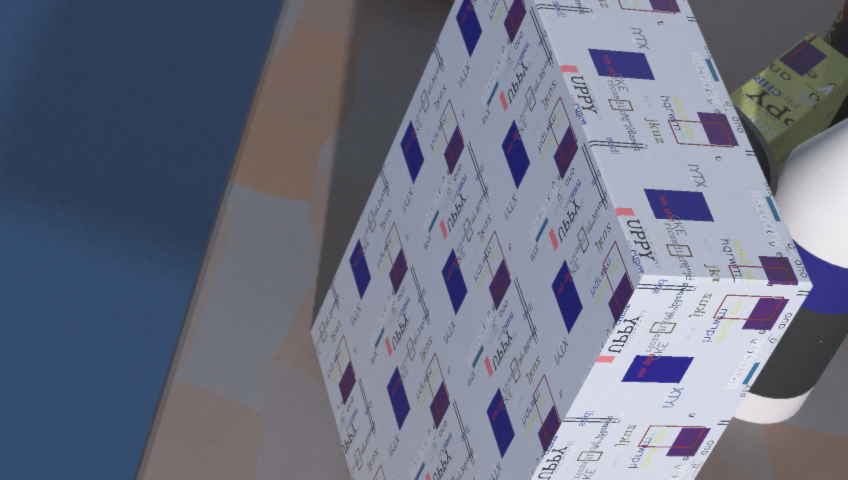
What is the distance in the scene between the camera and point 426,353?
2.981ft

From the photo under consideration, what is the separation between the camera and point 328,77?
3.666ft

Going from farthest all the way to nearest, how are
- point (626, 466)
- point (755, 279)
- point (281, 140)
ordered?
point (281, 140), point (626, 466), point (755, 279)

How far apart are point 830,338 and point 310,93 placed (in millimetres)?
238

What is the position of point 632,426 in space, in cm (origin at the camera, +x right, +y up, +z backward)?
(6.3, -5.7, -82.1)

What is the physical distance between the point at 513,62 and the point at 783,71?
0.915 feet

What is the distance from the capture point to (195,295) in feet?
3.306

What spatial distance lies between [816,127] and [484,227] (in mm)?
300

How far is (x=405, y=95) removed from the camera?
44.31 inches

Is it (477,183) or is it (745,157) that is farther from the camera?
(477,183)

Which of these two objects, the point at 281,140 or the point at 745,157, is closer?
the point at 745,157

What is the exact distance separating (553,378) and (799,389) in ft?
0.831

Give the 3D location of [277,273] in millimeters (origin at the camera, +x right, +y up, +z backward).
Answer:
(-56, -13, -1028)

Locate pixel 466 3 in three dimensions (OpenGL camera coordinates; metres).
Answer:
(0.014, 0.078, -0.891)

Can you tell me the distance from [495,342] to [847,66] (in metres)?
0.324

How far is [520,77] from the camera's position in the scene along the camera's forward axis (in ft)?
2.786

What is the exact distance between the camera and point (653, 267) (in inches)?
30.38

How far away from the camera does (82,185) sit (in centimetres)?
198.3

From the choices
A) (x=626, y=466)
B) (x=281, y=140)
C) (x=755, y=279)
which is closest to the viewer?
(x=755, y=279)

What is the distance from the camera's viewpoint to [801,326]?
1.017m

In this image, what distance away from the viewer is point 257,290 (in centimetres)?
101.8

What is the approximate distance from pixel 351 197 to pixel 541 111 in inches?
9.73

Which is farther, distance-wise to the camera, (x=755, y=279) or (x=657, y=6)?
(x=657, y=6)
